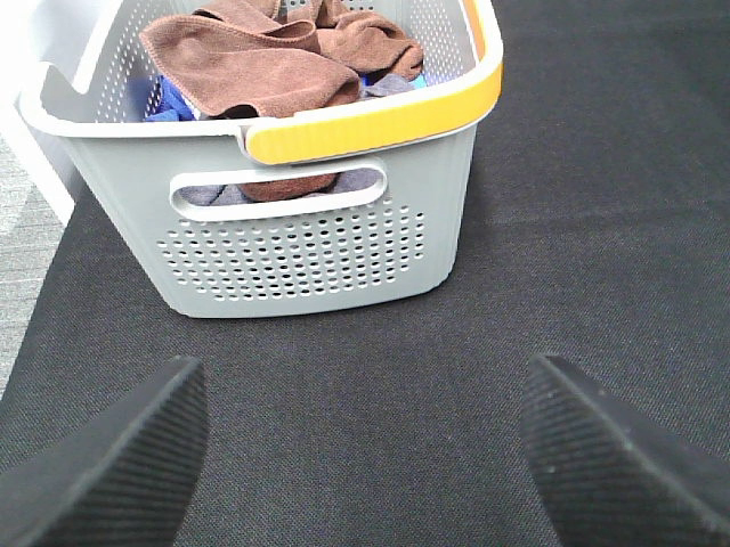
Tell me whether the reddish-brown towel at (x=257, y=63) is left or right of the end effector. left
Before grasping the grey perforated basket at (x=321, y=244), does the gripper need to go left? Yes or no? Yes
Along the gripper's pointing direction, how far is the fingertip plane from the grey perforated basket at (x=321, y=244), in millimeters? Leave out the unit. 235
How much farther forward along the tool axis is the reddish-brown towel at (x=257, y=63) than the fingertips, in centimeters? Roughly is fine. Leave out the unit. 37
